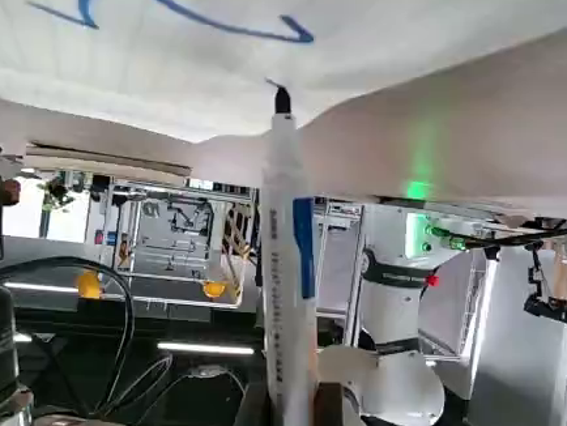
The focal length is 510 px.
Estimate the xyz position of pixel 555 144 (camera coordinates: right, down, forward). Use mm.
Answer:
(110, -28, 196)

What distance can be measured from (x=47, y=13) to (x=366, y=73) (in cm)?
6.6

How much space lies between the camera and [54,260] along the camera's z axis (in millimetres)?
287

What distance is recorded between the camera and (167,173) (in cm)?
80.8

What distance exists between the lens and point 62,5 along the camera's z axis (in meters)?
0.098

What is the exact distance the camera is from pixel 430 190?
1.671 ft

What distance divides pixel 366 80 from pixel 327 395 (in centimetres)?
8.4

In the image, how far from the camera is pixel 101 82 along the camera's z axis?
156 mm

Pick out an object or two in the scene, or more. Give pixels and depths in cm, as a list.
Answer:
- marker (282,301): 13.0 cm

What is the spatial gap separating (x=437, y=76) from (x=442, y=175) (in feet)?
0.801

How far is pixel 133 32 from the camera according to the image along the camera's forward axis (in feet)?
0.351

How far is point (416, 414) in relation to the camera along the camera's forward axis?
80.7 centimetres

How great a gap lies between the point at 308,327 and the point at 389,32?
7.7 cm

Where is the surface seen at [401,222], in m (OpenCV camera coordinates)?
(0.197, 0.016, 0.826)

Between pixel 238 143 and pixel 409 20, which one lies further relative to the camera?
pixel 238 143

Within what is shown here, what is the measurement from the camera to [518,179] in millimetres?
319

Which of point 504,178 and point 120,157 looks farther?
point 120,157

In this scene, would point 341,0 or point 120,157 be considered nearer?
point 341,0
